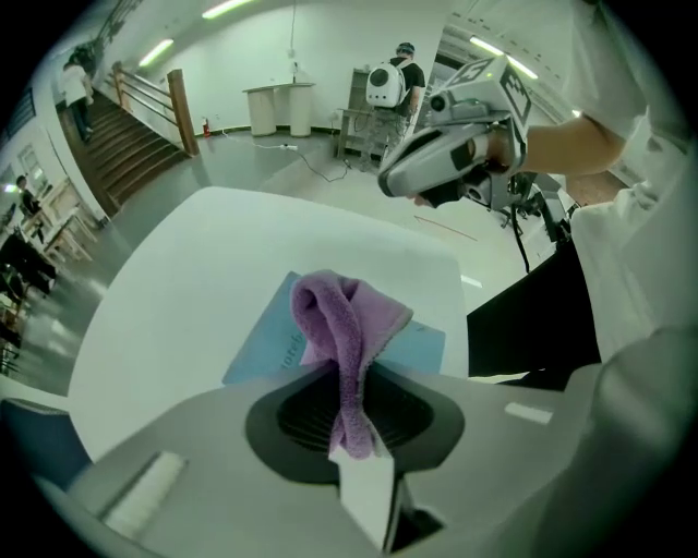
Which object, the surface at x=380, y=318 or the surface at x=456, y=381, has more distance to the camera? surface at x=380, y=318
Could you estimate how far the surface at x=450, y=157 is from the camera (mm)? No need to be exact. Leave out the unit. 110
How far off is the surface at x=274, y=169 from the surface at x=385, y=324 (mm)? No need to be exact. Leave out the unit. 1652
